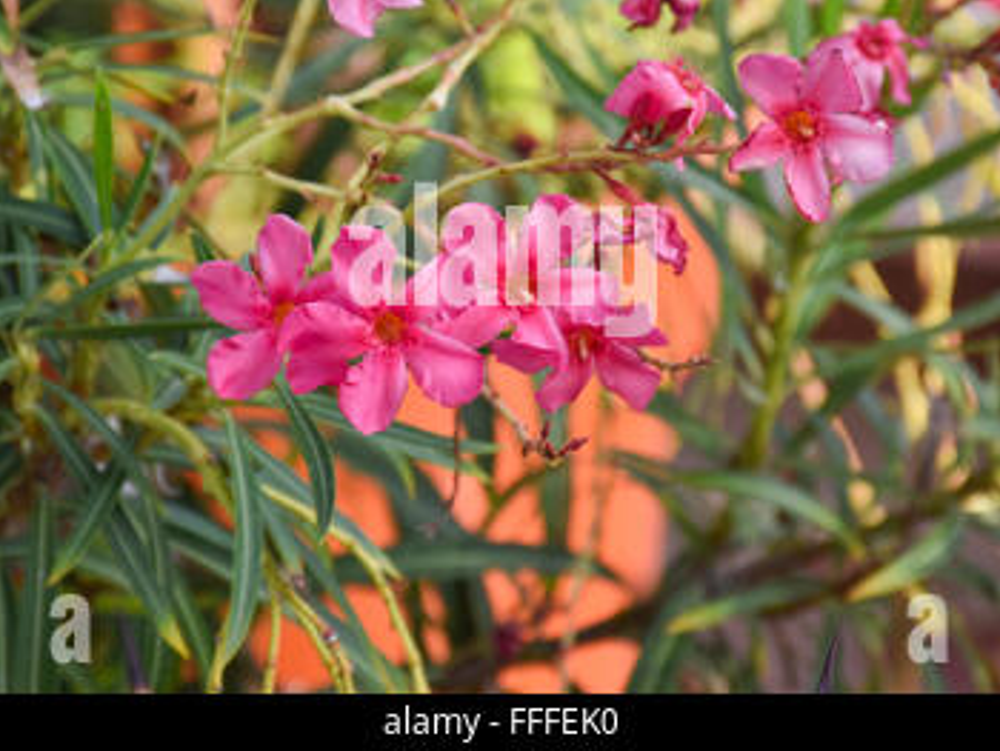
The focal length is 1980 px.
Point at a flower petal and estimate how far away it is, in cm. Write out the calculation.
Pixel: (321, 344)
Opposite edges: (295, 392), (344, 309)
Span in the image = √((344 - 295)² + (392 - 309)²) = 96 px
Real span ≈ 2.3 cm
Distance from the camera = focal length · real span / span in the image = 1980 · 2.3 / 96 = 47.4 cm
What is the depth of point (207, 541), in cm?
66.3
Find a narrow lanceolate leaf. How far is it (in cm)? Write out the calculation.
Pixel: (241, 555)
Opposite edges: (218, 689), (232, 421)
Span in the image = √((232 - 218)² + (689 - 421)²) = 268 px
Real span ≈ 7.7 cm
Distance from the camera = focal length · real span / span in the image = 1980 · 7.7 / 268 = 56.9 cm
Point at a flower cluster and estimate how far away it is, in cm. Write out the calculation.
Pixel: (438, 309)
Opposite edges: (210, 315), (684, 264)
Span in the image = √((684 - 210)² + (315 - 264)²) = 477 px
Real span ≈ 11.6 cm
Distance from the camera = focal length · real span / span in the image = 1980 · 11.6 / 477 = 48.2 cm
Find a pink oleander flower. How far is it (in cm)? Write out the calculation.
Pixel: (378, 338)
Opposite edges: (332, 249), (441, 404)
Span in the image = √((441 - 332)² + (404 - 249)²) = 189 px
Real span ≈ 4.6 cm
Distance from the camera = focal length · real span / span in the image = 1980 · 4.6 / 189 = 48.2 cm
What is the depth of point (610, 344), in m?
0.508
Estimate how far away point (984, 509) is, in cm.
81.0
